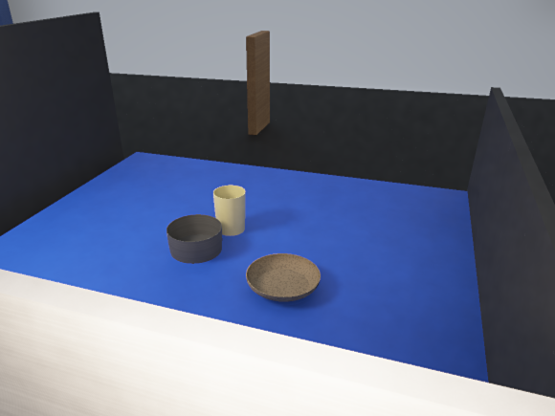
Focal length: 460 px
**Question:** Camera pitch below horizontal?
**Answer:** 27°

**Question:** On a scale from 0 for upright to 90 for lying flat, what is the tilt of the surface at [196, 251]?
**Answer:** 2°

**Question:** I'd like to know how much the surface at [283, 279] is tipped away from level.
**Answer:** 0°

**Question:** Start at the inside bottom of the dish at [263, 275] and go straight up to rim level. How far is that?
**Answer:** 2.3 centimeters

